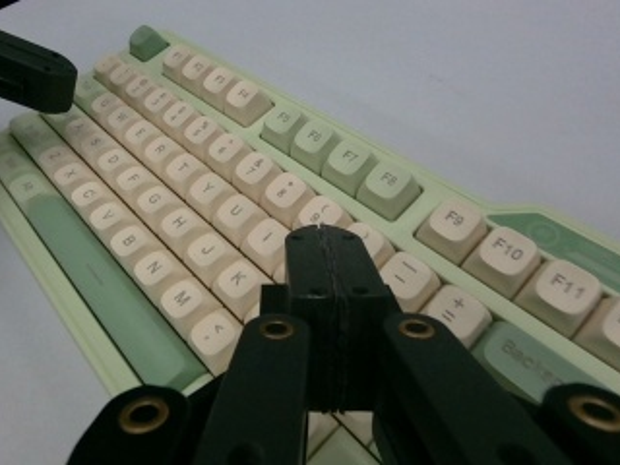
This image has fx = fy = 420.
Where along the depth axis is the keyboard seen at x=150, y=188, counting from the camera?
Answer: around 18 centimeters
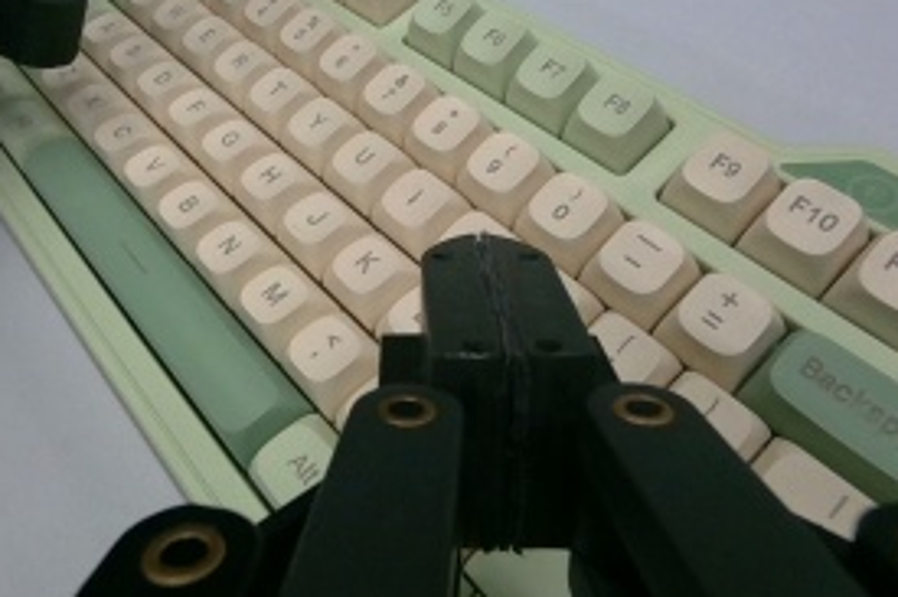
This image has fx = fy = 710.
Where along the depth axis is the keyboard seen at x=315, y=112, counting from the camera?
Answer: around 18 centimeters
